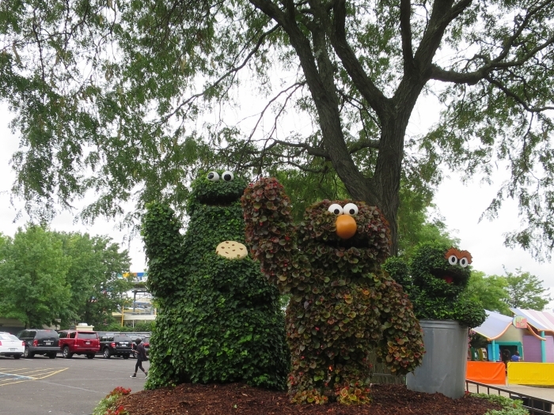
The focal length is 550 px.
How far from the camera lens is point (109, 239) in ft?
168

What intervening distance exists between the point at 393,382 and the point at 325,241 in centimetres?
335

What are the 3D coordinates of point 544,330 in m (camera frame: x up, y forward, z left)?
(-6.61, 28.70, -14.28)

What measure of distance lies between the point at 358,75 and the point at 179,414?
6.10 m

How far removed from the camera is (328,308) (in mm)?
4825

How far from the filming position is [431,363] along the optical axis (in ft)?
19.8

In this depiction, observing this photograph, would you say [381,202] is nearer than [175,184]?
Yes

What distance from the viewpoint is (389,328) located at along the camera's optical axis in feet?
16.2

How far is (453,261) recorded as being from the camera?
20.8 ft

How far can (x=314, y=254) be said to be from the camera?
508cm

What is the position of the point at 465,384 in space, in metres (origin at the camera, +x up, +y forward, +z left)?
(-2.06, 6.21, -2.19)

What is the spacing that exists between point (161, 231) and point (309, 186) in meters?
5.33

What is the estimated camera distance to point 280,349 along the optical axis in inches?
231

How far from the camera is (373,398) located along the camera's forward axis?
5.23m

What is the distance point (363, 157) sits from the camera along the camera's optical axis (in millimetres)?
11376

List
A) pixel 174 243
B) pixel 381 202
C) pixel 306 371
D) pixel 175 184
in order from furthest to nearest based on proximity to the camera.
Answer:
pixel 175 184
pixel 381 202
pixel 174 243
pixel 306 371

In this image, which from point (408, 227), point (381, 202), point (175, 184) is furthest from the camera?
point (408, 227)

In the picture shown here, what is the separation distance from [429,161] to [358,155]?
160cm

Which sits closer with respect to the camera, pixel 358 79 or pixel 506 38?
pixel 358 79

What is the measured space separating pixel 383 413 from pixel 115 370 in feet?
64.9

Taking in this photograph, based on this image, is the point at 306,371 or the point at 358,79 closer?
the point at 306,371

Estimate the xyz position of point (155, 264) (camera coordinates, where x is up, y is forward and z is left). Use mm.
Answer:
(-642, 6103, 1359)

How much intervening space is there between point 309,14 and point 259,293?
6.12 metres
